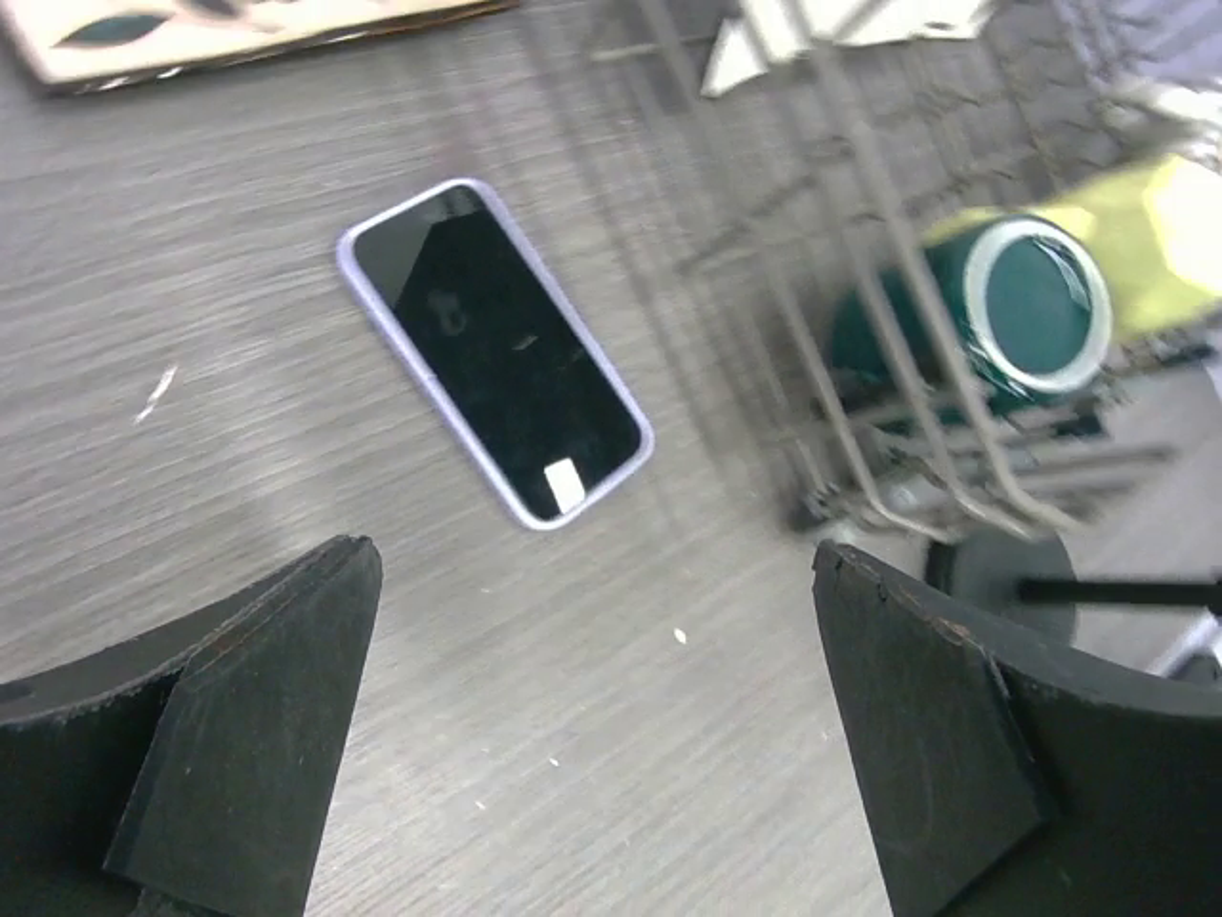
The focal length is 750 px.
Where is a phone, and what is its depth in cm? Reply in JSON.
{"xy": [464, 300], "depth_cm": 32.5}
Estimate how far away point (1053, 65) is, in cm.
54.7
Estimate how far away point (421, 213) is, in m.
0.323
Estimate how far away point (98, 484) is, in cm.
26.4
